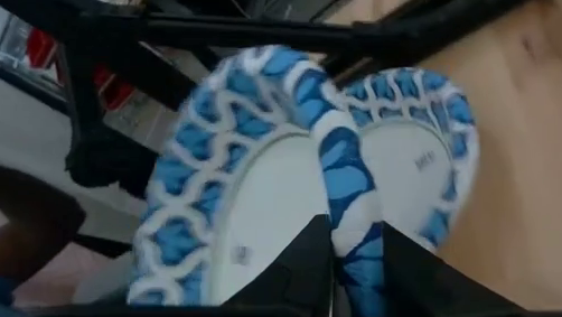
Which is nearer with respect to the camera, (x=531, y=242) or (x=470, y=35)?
(x=531, y=242)

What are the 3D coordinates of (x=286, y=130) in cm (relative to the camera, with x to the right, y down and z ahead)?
(0.3, -1.2, 16.0)

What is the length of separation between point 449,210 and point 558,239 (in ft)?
0.193

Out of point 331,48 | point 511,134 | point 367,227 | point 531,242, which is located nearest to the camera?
point 367,227

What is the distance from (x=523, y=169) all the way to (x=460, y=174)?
0.169 ft

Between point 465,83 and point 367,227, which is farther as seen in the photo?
point 465,83

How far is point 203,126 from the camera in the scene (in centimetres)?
17.7

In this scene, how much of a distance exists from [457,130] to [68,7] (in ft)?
1.133

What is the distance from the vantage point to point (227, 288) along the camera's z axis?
0.530ft

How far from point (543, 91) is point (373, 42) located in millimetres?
146

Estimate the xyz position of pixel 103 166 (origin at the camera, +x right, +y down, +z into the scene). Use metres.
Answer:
(-0.262, 0.012, 0.560)

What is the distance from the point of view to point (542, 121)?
0.705 ft

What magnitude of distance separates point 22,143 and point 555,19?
207.5 centimetres

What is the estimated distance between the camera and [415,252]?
7.4cm

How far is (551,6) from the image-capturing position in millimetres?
248

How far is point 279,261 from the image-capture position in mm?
73

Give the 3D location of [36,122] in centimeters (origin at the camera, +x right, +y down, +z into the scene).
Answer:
(-113.9, -16.7, 178.4)

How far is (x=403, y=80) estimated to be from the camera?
0.845ft

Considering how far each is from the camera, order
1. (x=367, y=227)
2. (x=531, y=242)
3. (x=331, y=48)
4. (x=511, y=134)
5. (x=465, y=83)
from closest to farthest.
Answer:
(x=367, y=227) < (x=531, y=242) < (x=511, y=134) < (x=465, y=83) < (x=331, y=48)

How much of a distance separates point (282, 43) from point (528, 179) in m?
0.231

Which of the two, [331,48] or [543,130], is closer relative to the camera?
[543,130]

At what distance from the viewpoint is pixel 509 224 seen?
0.202 m

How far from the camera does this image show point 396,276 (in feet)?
0.225
